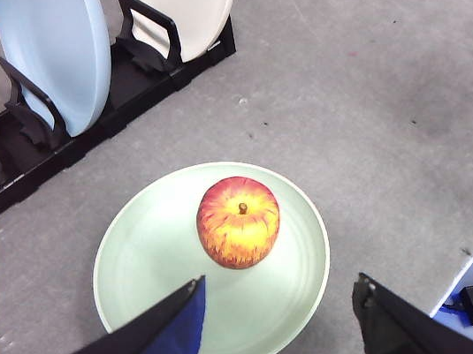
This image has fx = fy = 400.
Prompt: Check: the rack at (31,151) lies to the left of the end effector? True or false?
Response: true

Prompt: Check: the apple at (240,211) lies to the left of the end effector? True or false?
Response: true

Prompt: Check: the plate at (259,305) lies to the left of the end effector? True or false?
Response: true

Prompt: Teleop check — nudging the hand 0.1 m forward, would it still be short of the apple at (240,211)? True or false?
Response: true

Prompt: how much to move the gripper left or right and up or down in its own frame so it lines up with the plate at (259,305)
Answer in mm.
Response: To center the plate at (259,305) on the tool axis, the gripper moves 18 mm to the left and 125 mm down.

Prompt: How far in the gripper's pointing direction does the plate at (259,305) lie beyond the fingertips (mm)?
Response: The axial distance from the jaws to the plate at (259,305) is 173 mm.

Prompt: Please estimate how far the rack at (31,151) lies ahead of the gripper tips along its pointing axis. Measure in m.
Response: The gripper's remaining advance to be level with the rack at (31,151) is 0.315 m.

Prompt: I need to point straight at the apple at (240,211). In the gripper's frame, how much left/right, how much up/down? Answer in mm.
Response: Aligning the claw with the apple at (240,211) in the gripper's own frame takes 32 mm to the left and 44 mm down.

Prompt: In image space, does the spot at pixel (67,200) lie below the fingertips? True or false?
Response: False.

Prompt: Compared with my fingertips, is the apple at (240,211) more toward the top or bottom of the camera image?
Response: The apple at (240,211) is closer to the top edge than the fingertips.

